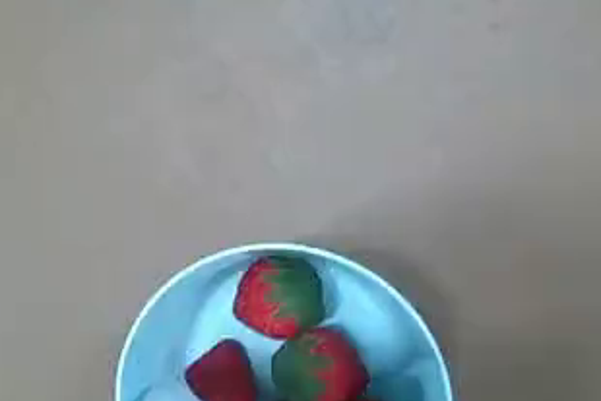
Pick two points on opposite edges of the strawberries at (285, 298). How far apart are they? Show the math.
Actual size: about 3.2 cm
Edge pixels: (235, 298), (322, 298)
Size in the image = 322 - 235 = 87 px
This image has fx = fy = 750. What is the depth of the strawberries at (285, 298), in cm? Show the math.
Distance = focal length * actual size / size in the image = 750 * 3.2 / 87 = 27.6 cm
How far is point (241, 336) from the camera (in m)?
0.30
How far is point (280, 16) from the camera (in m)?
0.30
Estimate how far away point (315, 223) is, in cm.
30.3
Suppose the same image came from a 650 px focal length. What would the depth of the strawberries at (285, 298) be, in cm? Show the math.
Distance = focal length * actual size / size in the image = 650 * 3.2 / 87 = 23.9 cm
